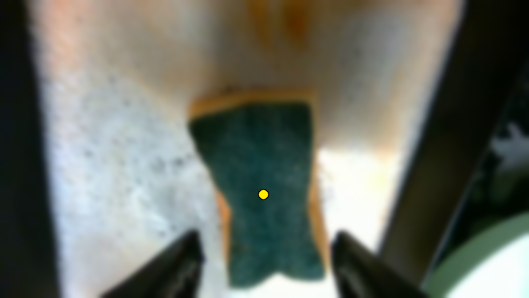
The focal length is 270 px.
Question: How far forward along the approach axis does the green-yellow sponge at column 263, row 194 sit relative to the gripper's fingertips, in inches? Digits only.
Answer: 0.9

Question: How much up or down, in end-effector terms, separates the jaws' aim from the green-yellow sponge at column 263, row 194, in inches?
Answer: up 0.2

